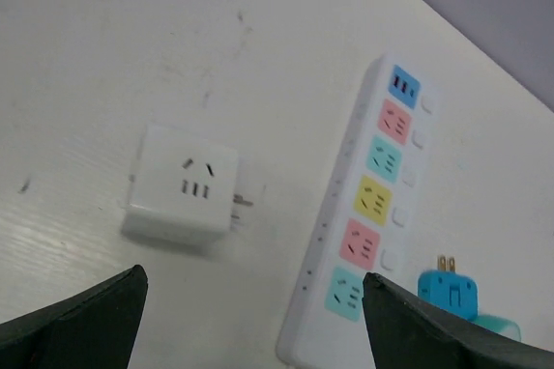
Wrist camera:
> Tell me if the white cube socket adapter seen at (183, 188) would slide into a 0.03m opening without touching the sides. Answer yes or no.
no
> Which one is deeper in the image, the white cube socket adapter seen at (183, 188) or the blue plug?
the blue plug
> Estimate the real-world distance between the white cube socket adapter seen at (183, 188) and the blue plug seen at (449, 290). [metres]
0.274m
